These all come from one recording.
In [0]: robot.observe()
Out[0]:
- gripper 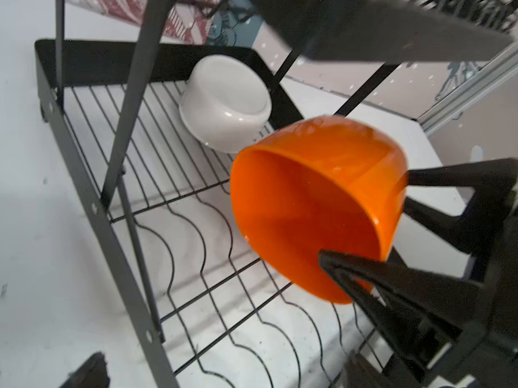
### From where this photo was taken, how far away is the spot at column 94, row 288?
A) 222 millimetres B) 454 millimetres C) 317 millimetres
A)

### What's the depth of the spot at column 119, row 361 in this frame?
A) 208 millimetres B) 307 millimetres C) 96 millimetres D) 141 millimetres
A)

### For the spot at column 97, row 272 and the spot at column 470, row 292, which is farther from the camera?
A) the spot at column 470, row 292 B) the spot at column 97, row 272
B)

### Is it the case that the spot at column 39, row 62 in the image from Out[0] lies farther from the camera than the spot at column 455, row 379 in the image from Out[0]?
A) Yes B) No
A)

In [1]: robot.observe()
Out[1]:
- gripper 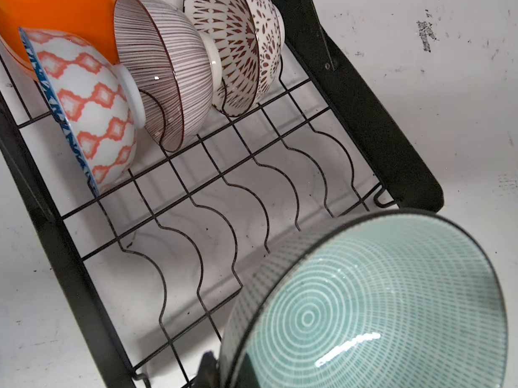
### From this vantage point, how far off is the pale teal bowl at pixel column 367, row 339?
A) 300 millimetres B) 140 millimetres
B)

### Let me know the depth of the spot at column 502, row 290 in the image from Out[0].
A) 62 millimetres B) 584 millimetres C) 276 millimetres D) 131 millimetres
D)

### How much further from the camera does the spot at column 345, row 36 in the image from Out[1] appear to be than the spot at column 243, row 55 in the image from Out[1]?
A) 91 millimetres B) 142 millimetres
A)

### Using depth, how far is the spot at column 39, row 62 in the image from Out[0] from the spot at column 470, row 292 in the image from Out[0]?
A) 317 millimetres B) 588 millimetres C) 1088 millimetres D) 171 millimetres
A)

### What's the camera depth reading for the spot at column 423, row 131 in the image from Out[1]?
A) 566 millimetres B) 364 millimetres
B)

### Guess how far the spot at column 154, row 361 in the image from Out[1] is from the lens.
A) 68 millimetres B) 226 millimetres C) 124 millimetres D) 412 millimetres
B)

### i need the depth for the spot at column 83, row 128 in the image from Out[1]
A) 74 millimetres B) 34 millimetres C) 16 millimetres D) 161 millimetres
D)

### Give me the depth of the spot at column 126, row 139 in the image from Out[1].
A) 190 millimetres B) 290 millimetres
A)

